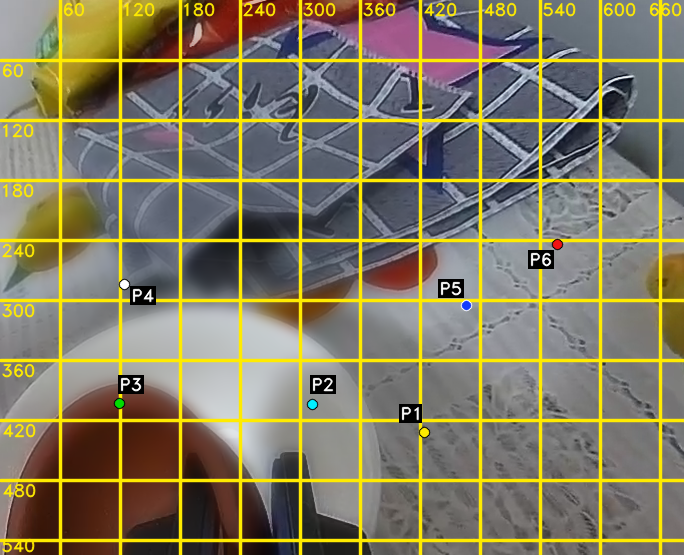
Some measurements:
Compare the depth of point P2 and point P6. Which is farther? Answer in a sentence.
Ranking point P2 and point P6 by depth, the farther comes out as point P6.
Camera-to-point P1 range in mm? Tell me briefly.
Point P1 lies at roughly 220 mm from the camera.
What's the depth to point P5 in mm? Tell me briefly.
Point P5 is at a depth of 256 mm.
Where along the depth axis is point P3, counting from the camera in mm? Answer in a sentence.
Looking through the camera, point P3 is about 112 mm away.
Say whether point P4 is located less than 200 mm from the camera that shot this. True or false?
False.
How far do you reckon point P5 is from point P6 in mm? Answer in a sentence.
A string stretched from point P5 to point P6 would measure 55 mm.
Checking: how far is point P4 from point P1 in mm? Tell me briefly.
Point P4 and point P1 are 169 mm apart.
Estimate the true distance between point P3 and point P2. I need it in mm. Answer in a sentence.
The real-world distance between point P3 and point P2 is approximately 78 mm.
